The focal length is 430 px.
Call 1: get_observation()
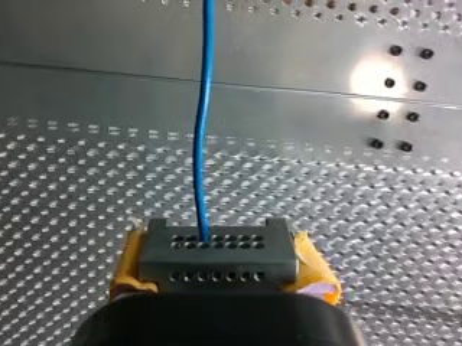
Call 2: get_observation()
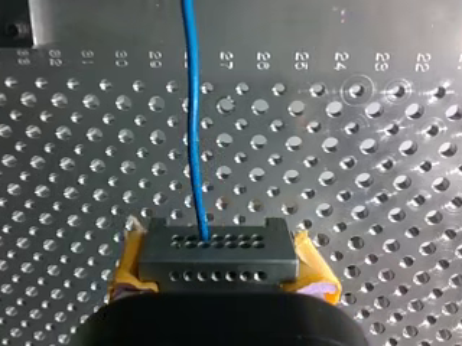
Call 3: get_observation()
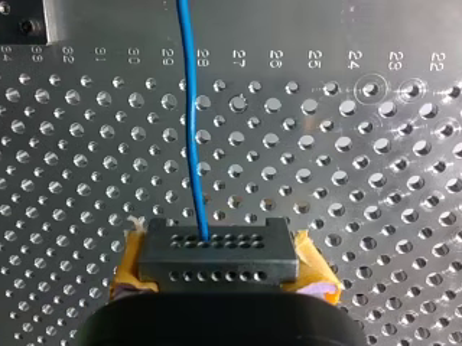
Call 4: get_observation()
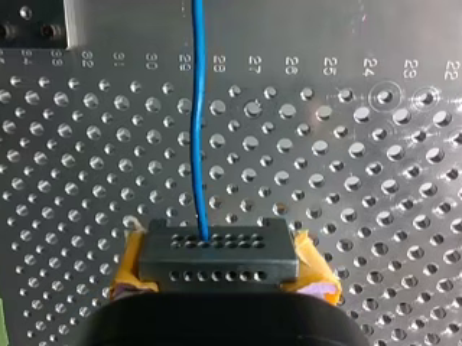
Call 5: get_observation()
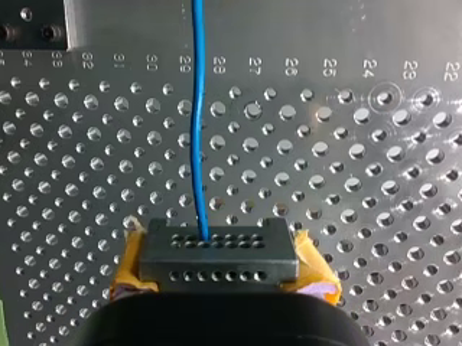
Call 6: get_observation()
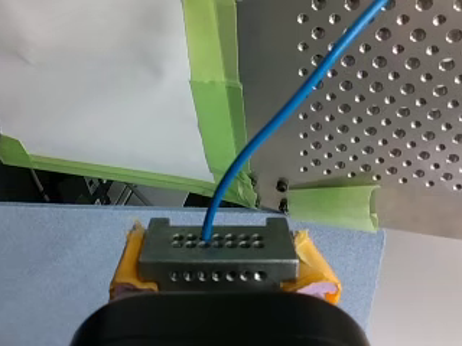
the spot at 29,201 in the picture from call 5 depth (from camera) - 29.9 cm
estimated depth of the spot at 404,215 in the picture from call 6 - 39.8 cm
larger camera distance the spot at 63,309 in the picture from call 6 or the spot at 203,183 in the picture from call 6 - the spot at 63,309 in the picture from call 6
